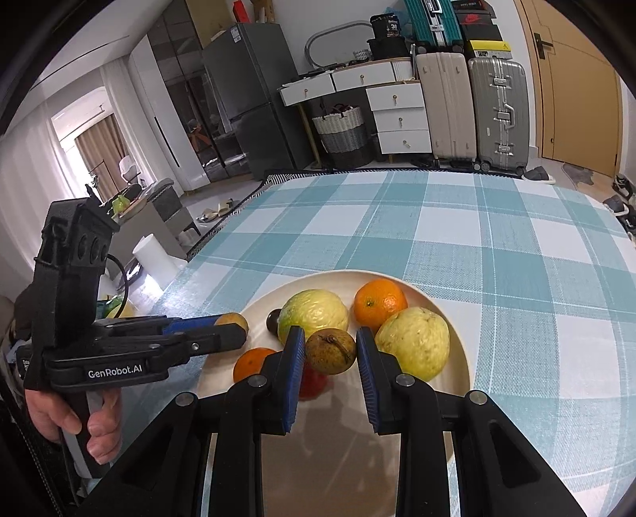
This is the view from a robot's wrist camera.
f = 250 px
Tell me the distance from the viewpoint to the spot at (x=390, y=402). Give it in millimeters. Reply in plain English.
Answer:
70 millimetres or so.
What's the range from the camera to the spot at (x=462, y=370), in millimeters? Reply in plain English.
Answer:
It's 122 millimetres away.
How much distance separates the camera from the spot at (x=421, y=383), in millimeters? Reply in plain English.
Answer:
Roughly 74 millimetres from the viewpoint.
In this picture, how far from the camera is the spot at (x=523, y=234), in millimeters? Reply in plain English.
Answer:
209 millimetres from the camera.
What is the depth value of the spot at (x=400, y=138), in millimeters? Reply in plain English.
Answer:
Maybe 1334 millimetres.
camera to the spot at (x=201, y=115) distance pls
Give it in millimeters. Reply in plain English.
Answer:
Maybe 1847 millimetres.
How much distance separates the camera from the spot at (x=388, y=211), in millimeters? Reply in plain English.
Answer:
That's 306 millimetres.
